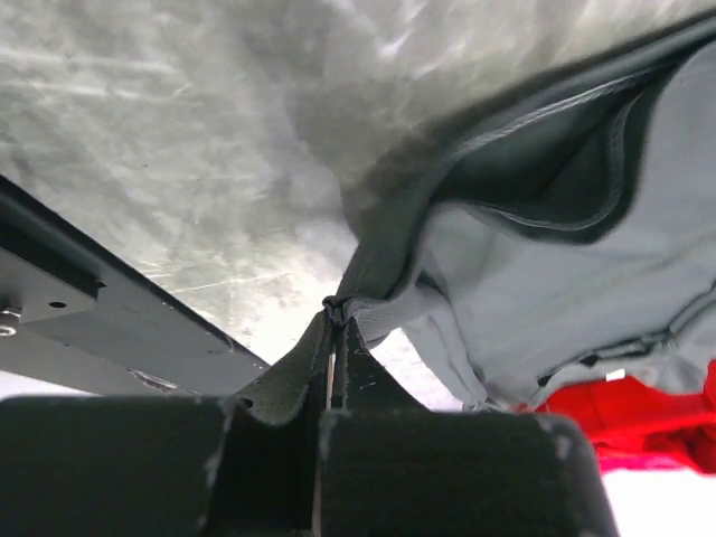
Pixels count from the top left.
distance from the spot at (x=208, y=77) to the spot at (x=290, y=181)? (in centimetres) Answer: 4.6cm
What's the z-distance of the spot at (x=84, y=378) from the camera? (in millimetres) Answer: 286mm
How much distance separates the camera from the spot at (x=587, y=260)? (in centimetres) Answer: 24.0cm
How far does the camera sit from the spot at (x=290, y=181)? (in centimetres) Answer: 14.9cm
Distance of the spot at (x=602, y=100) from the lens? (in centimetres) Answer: 13.5cm
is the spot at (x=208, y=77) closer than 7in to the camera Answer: Yes
